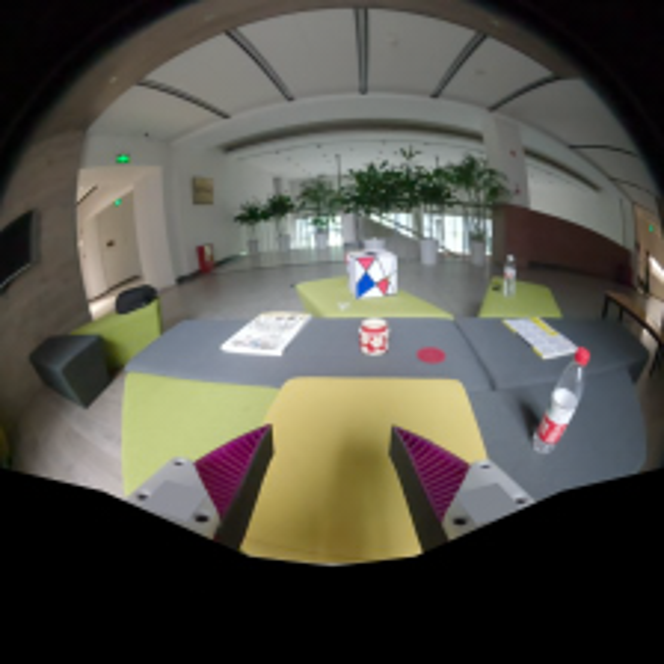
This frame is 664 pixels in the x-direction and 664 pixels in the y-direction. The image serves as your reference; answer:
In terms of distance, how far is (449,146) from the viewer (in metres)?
5.04

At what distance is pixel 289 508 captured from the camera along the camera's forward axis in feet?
1.09

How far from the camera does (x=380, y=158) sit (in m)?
6.29

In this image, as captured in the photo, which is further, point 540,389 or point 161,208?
point 161,208

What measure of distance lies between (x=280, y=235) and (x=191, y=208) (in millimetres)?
2408

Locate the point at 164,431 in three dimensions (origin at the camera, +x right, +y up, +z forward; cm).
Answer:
(-41.9, -25.0, 50.9)

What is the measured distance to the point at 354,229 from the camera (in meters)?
4.60

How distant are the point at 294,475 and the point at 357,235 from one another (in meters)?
4.65

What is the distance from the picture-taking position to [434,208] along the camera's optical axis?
490.7 cm

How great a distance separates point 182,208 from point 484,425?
5.66 m

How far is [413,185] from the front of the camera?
11.126 feet

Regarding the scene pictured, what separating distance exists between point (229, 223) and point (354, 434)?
669.7cm

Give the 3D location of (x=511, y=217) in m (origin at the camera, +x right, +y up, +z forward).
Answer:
(3.201, 2.028, 3.462)

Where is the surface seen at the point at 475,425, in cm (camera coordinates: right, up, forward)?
(28.7, -18.8, 43.7)

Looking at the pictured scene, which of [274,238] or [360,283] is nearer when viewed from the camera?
[360,283]

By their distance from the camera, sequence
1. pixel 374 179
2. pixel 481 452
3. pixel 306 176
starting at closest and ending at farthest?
pixel 481 452 → pixel 374 179 → pixel 306 176

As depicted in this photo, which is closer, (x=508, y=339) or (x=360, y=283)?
(x=508, y=339)

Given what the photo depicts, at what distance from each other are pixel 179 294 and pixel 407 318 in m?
3.77

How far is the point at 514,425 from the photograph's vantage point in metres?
0.45

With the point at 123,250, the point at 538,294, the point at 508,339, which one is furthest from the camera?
the point at 123,250

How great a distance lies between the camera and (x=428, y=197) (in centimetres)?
342.3

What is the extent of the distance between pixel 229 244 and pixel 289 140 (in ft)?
9.95

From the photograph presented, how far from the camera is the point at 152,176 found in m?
3.35
